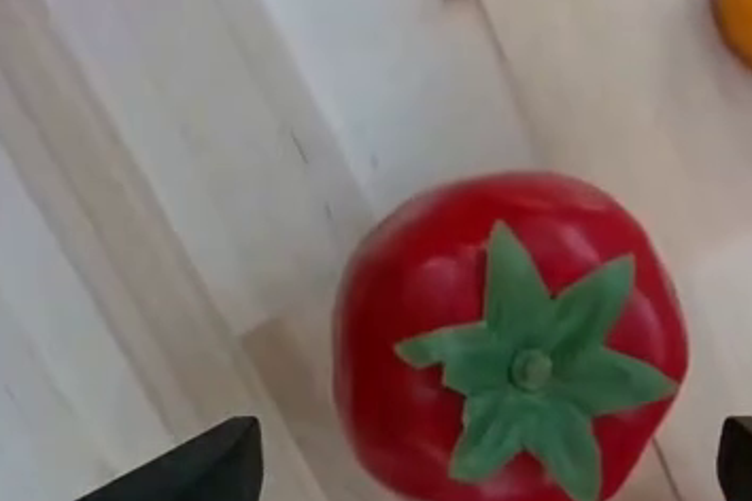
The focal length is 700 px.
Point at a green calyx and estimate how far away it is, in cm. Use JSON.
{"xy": [527, 361], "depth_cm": 11.3}
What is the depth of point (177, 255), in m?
0.168
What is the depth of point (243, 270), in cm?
16.9
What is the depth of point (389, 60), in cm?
16.4
